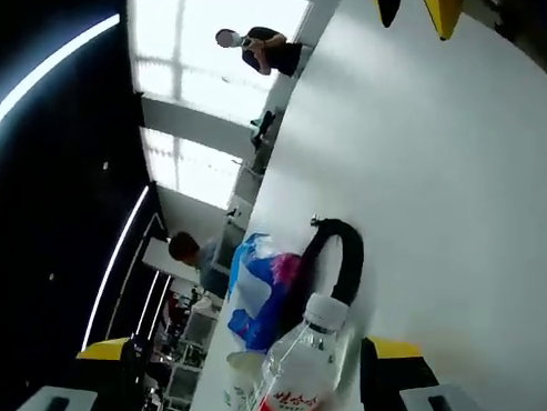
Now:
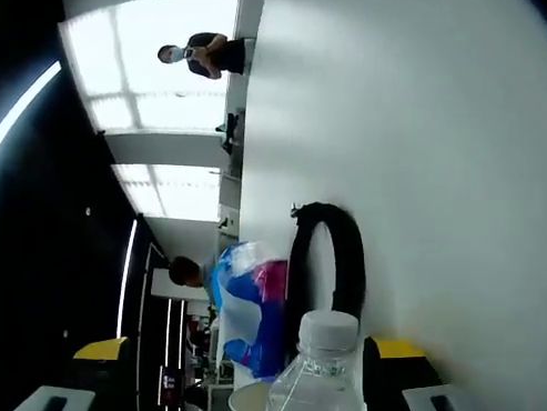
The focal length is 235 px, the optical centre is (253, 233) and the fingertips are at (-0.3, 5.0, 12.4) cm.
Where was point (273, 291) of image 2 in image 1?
[285, 277]
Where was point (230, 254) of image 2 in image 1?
[253, 241]
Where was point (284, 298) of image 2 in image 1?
[289, 286]
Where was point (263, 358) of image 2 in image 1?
[260, 332]
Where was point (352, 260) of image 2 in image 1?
[354, 267]
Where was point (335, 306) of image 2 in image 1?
[334, 295]
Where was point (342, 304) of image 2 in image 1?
[339, 296]
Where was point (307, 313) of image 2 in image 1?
[315, 293]
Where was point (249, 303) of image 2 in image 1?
[262, 283]
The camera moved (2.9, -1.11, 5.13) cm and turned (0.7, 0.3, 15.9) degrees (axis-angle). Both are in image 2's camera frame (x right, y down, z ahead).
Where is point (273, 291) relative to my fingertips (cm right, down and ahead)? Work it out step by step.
In image 1: (285, 277)
Lens distortion: small
Corrected for the turn = (285, 277) rotated by (-0.7, -0.3, -15.9) degrees = (295, 270)
Shift in x = 295 - 273 = 22 px
Pixels from centre = 295 - 253 = 42 px
Depth = (focal length * move right - pixels from centre * move ahead) / shift = (235 * 2.9 - 42 * 5.13) / 22 = (681.5 - 215.46) / 22 = 466.04 / 22 = 21.2 cm
Right of the camera: about 1.8 cm
Down from the camera: about 5.4 cm
Offset = (right, down, depth) - fingertips = (1.8, 5.4, 21.2) - (-0.3, 5.0, 12.4) = (2.1, 0.4, 8.8) cm
If I closed now, would that point be between the fingertips? no
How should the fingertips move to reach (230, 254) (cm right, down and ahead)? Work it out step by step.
In image 1: (253, 241)
Lens distortion: small
Corrected for the turn = (253, 241) rotated by (-0.7, -0.3, -15.9) degrees = (254, 244)
Shift in x = 254 - 230 = 24 px
Pixels from centre = 254 - 253 = 1 px
Depth = (focal length * move right - pixels from centre * move ahead) / shift = (235 * 2.9 - 1 * 5.13) / 24 = (681.5 - 5.13) / 24 = 676.37 / 24 = 28.2 cm
Right of the camera = (x - centre x) * depth / focal length = (230 - 253) * 28.2 / 235 = -2.8 cm
Down from the camera = (y - centre y) * depth / focal length = (254 - 233) * 28.2 / 235 = 2.5 cm
Offset = (right, down, depth) - fingertips = (-2.8, 2.5, 28.2) - (-0.3, 5.0, 12.4) = (-2.5, -2.5, 15.8) cm
If I closed now, would that point be between the fingertips? no
